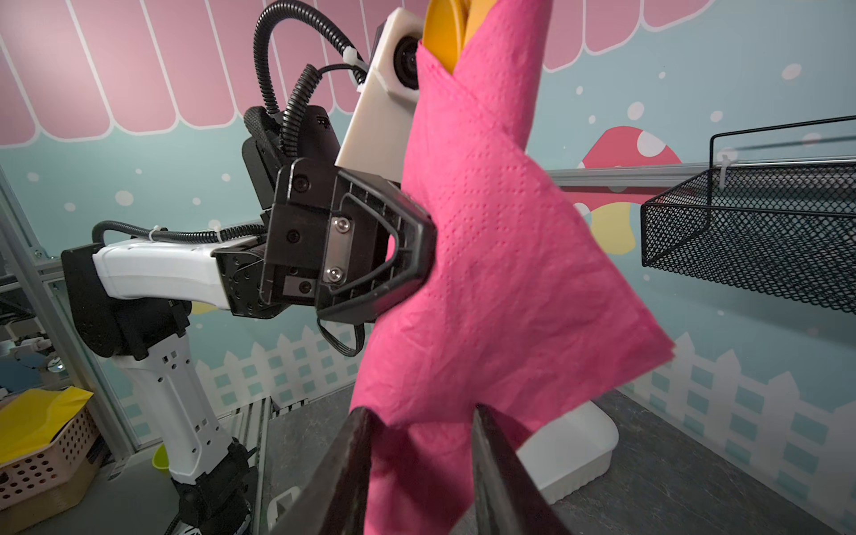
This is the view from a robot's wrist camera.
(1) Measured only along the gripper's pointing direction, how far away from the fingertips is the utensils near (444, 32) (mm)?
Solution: roughly 53 mm
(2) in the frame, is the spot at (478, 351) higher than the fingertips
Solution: yes
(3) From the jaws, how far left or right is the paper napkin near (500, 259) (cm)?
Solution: right by 2 cm
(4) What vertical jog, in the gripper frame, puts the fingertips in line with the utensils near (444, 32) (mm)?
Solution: up by 104 mm
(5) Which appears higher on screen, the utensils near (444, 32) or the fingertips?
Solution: the utensils near (444, 32)
